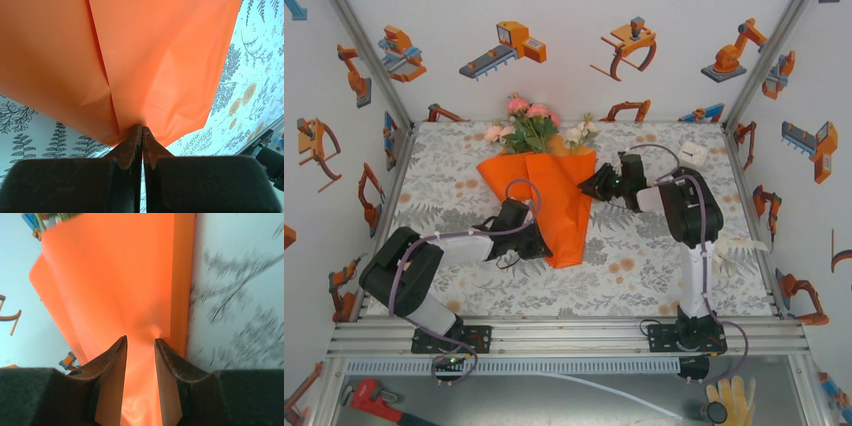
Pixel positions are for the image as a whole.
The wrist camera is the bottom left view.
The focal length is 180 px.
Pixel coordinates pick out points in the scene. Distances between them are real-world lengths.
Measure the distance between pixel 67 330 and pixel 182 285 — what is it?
247 mm

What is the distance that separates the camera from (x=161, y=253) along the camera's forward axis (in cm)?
11.3

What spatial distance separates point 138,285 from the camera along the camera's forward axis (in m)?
0.138

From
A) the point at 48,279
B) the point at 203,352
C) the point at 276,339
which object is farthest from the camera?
the point at 48,279

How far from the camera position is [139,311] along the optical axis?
146 millimetres

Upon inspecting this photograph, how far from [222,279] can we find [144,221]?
6.5 cm

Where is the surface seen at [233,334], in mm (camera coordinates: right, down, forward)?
(46, 8, 87)

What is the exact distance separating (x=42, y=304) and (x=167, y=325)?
0.691 metres

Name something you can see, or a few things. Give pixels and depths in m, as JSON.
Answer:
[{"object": "paper", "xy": [120, 279], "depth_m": 0.152}]

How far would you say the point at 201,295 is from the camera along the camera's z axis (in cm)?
10.0

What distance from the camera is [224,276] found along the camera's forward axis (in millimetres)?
86

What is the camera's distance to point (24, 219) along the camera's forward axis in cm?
59.9

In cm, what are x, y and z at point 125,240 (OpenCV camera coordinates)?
(-1.3, -6.0, 13.2)

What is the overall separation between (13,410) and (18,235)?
0.764 metres

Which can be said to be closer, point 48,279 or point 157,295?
point 157,295

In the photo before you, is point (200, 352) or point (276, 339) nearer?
point (276, 339)

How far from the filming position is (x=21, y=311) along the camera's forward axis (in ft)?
2.130

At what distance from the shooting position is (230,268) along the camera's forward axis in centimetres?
8.2
